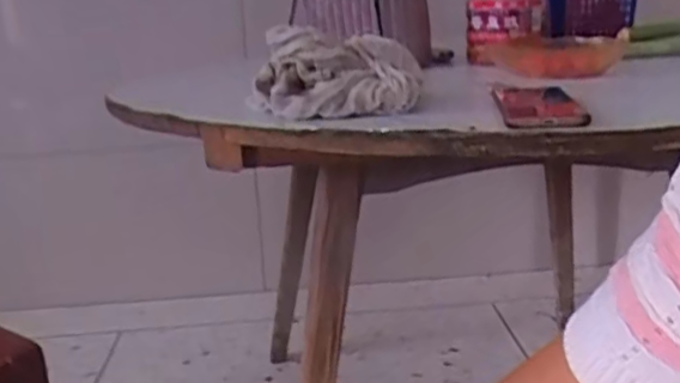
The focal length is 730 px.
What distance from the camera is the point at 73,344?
1711 mm

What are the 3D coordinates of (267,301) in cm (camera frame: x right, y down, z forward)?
(-18.0, 27.2, 180.1)

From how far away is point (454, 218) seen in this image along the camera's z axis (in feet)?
5.579

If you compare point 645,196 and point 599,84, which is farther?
point 645,196

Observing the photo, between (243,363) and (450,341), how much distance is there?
451 mm

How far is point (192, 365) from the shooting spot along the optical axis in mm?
1588

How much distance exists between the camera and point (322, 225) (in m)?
0.843

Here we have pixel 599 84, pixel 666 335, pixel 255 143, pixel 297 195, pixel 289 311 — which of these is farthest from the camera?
pixel 289 311

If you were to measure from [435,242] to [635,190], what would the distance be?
58.2cm

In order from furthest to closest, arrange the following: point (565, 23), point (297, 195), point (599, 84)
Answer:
point (297, 195) → point (565, 23) → point (599, 84)

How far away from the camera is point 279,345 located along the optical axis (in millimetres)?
1498

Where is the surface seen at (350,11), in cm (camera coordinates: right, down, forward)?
(1.4, -25.2, 101.6)

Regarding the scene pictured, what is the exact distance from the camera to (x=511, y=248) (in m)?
1.878

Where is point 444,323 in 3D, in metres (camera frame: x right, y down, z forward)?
(0.240, 0.303, 1.667)

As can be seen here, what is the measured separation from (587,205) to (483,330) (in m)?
0.443

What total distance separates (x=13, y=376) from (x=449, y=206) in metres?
1.000

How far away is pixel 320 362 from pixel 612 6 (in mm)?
751

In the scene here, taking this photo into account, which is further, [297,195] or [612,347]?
[297,195]

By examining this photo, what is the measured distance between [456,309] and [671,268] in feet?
4.884

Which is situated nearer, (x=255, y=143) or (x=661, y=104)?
(x=255, y=143)

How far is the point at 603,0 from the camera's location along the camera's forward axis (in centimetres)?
117.3

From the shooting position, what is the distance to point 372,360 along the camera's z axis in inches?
58.53

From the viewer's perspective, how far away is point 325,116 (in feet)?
2.238
